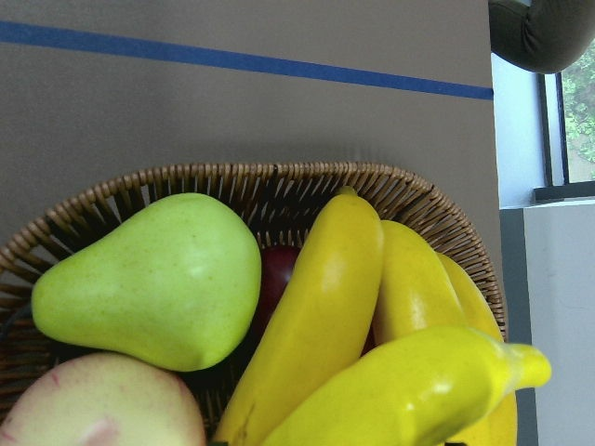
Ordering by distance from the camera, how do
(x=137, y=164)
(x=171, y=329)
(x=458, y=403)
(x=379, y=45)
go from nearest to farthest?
(x=458, y=403) → (x=171, y=329) → (x=137, y=164) → (x=379, y=45)

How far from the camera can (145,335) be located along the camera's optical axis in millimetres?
165

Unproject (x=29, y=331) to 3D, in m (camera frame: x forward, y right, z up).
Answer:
(0.186, -0.117, -0.048)

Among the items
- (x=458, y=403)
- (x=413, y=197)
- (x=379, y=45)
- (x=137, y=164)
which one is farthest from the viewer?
(x=379, y=45)

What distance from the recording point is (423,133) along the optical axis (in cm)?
31.6

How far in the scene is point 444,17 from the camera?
329mm

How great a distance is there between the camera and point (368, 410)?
135mm

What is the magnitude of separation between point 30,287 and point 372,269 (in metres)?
0.14

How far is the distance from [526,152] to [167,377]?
5.766 feet

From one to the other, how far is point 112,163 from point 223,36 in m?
0.10

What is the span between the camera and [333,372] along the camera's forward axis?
0.538 feet

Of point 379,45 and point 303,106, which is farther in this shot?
point 379,45

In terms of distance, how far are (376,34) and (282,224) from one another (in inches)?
6.09

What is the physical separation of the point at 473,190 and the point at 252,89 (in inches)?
7.65

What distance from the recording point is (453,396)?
0.14 metres

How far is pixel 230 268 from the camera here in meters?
0.17

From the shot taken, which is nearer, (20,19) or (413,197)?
(20,19)

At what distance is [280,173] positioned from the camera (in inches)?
8.53

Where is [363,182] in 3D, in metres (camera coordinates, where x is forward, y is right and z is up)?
(0.252, 0.039, 0.023)

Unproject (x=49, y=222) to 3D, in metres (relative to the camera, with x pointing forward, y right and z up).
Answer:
(0.172, -0.100, 0.000)

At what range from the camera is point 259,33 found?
0.26 m

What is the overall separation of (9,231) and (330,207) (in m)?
0.15

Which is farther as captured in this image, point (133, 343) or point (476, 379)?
point (133, 343)
